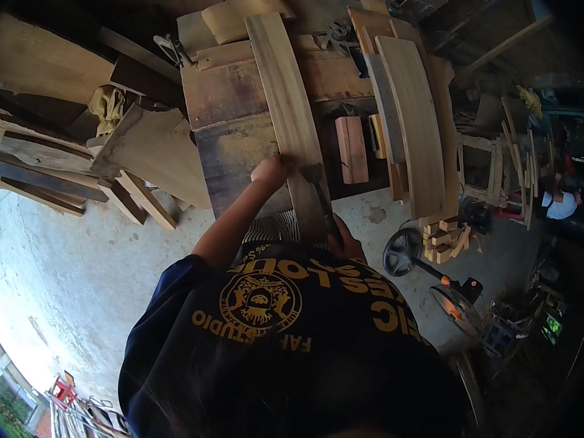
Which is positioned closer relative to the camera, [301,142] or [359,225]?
[301,142]

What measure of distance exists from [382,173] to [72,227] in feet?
6.668

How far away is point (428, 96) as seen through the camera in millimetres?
479

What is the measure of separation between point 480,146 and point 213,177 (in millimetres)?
1780

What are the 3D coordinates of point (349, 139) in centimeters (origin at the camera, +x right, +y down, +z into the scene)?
(15.2, -20.5, 54.7)

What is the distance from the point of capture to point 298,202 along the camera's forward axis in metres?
0.585

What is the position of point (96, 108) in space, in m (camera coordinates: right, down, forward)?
(-0.825, -0.481, 0.590)

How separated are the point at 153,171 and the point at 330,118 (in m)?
0.703

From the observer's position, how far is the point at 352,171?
1.858 ft

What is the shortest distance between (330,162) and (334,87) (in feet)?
0.717

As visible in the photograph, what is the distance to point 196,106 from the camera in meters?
0.487

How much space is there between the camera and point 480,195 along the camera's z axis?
131.0 centimetres

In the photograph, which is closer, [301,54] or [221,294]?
[221,294]

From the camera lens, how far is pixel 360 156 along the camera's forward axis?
0.561 m

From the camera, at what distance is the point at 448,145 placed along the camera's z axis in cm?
62.0

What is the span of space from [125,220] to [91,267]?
0.593 metres

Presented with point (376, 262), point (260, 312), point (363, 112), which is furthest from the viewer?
point (376, 262)

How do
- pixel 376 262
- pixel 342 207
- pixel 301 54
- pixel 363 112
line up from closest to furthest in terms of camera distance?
pixel 301 54
pixel 363 112
pixel 342 207
pixel 376 262

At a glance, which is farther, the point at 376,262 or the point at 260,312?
the point at 376,262

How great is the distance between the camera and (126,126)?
0.522 metres

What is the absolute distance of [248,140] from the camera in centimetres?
54.9

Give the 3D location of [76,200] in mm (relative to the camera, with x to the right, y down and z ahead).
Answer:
(-1515, -135, 1030)

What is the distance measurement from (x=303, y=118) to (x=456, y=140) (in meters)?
0.598
